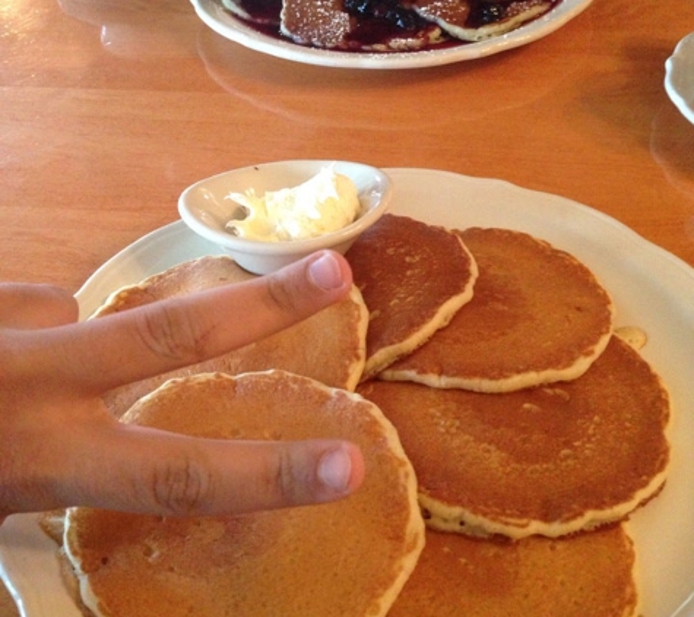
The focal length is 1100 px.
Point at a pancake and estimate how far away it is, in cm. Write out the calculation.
Position in the image: (536, 448)
Edge pixels: (411, 459), (665, 439)
Size in pixels = √((665 - 411)² + (459 - 439)²) = 255 px
True size ≈ 10.4 cm
Distance = focal length · true size / size in pixels = 1100 · 10.4 / 255 = 44.9 cm
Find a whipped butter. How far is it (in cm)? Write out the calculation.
Position in the image: (298, 209)
Edge pixels: (227, 224), (358, 196)
Size in pixels = √((358 - 227)² + (224 - 196)²) = 134 px
True size ≈ 6.3 cm
Distance = focal length · true size / size in pixels = 1100 · 6.3 / 134 = 51.7 cm
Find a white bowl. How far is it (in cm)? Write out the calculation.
Position in the image: (276, 177)
Edge pixels: (181, 218), (389, 198)
Size in pixels = √((389 - 181)² + (218 - 198)²) = 209 px
True size ≈ 10.1 cm
Distance = focal length · true size / size in pixels = 1100 · 10.1 / 209 = 53.2 cm
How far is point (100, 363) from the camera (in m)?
0.372
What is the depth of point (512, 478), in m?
0.440
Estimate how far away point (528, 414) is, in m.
0.461
